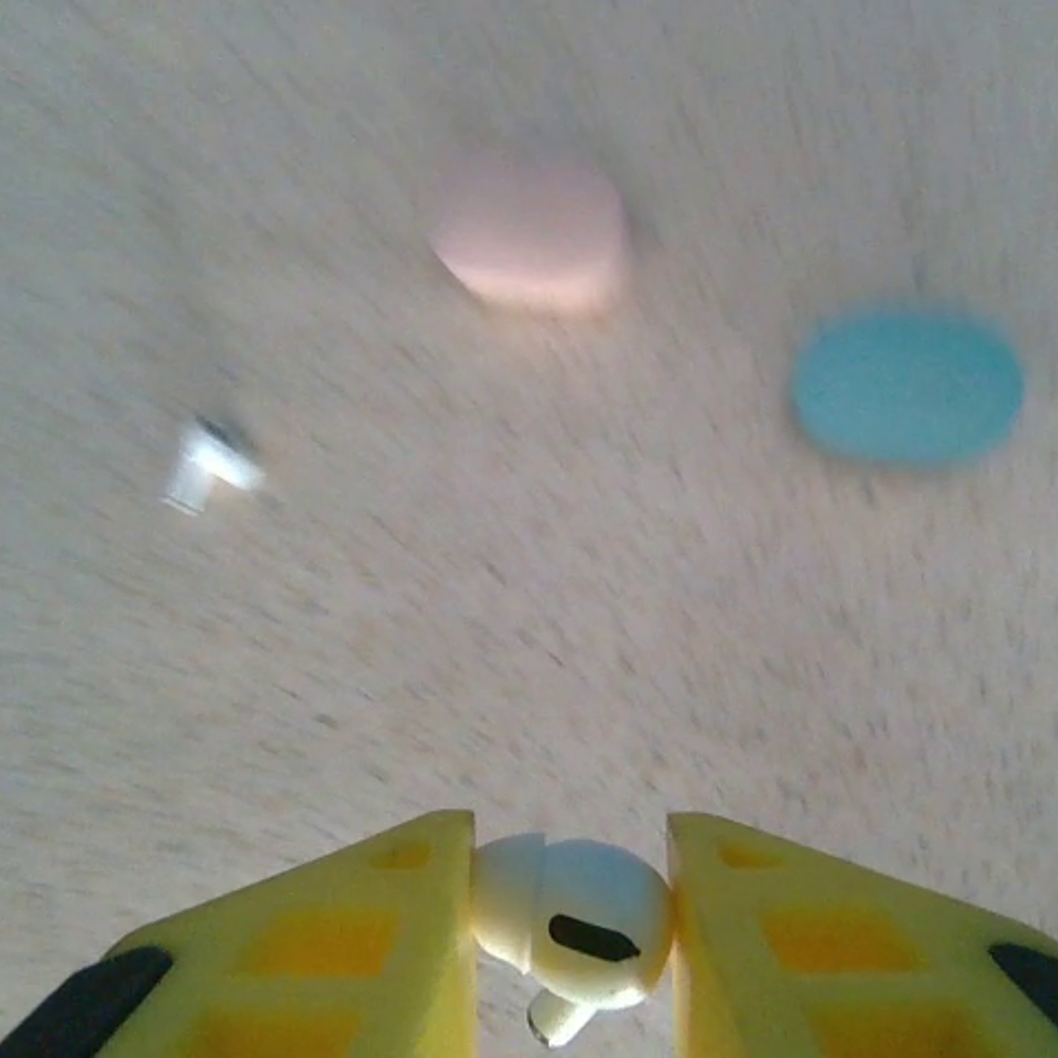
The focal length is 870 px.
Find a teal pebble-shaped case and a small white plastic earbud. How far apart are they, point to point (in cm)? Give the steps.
Teal pebble-shaped case: at (909, 386), depth ≈ 22.8 cm
Small white plastic earbud: at (569, 909), depth ≈ 8.1 cm
Difference across the image ≈ 11.8 cm
Depth difference = 22.8 − 8.1 = 14.7 cm
Straight-line distance = √(difference across the image² + depth difference²) = √(11.8² + 14.7²) = 18.9 cm
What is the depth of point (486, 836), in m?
0.267
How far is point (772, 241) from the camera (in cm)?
26.1
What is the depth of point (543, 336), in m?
0.273
